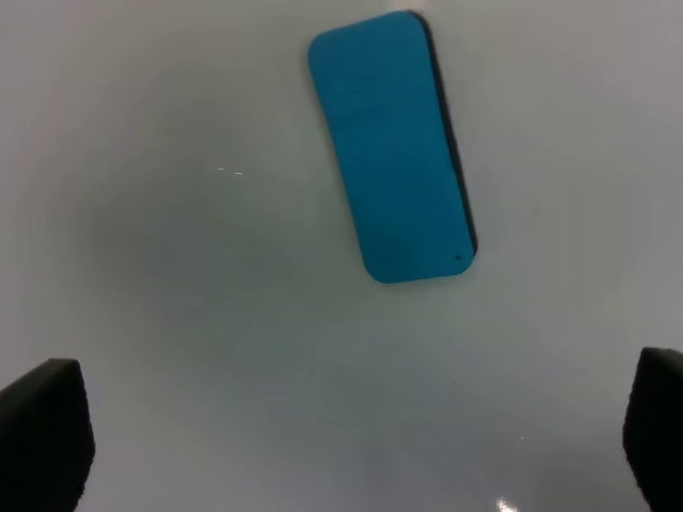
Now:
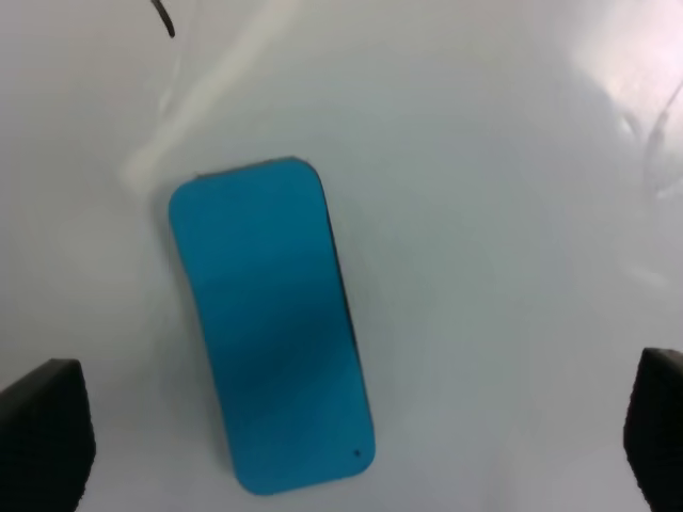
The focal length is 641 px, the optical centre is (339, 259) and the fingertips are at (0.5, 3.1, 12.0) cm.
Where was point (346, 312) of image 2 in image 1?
[447, 137]
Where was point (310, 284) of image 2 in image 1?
[417, 113]
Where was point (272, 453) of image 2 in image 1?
[391, 251]
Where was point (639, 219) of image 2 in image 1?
out of view
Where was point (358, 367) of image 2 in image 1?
[459, 187]
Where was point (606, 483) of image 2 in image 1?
out of view
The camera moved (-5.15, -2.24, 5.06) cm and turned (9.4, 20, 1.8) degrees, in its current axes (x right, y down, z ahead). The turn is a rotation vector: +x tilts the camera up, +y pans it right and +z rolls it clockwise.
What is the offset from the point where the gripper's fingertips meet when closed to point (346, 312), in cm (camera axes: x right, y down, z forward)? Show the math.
Same point in image 1: (447, 137)
Lens distortion: small
Without the rotation = (447, 137) rotated by (-9.4, -20, -1.8) degrees = (218, 245)
Parallax in x = 218 − 346 = -128 px
Pixels from centre = 218 − 339 = -121 px
Depth = (focal length × move right − pixels from centre × move ahead) ÷ parallax = (641 × (-5.15) − (-121) × 5.06) ÷ (-128) = (-3301.15 − (-612.26)) ÷ (-128) = -2688.89 ÷ (-128) = 21.0 cm
Right of the camera = (x − centre x) × depth ÷ focal length = (346 − 339) × 21.0 ÷ 641 = 0.2 cm
Down from the camera = (y − centre y) × depth ÷ focal length = (312 − 259) × 21.0 ÷ 641 = 1.7 cm
From the fingertips = (right, down, depth) − fingertips = (0.2, 1.7, 21.0) − (0.5, 3.1, 12.0) = (-0.3, -1.4, 9.0) cm
Would the fingertips close on that exact spot? no
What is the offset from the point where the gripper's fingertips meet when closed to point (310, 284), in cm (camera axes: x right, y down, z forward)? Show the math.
Same point in image 1: (417, 113)
Lens distortion: small
Without the rotation = (417, 113) rotated by (-9.4, -20, -1.8) degrees = (188, 221)
Parallax in x = 188 − 310 = -122 px
Pixels from centre = 188 − 339 = -151 px
Depth = (focal length × move right − pixels from centre × move ahead) ÷ parallax = (641 × (-5.15) − (-151) × 5.06) ÷ (-122) = (-3301.15 − (-764.06)) ÷ (-122) = -2537.09 ÷ (-122) = 20.8 cm
Right of the camera = (x − centre x) × depth ÷ focal length = (310 − 339) × 20.8 ÷ 641 = -0.9 cm
Down from the camera = (y − centre y) × depth ÷ focal length = (284 − 259) × 20.8 ÷ 641 = 0.8 cm
From the fingertips = (right, down, depth) − fingertips = (-0.9, 0.8, 20.8) − (0.5, 3.1, 12.0) = (-1.4, -2.3, 8.8) cm
Would the fingertips close on that exact spot? no
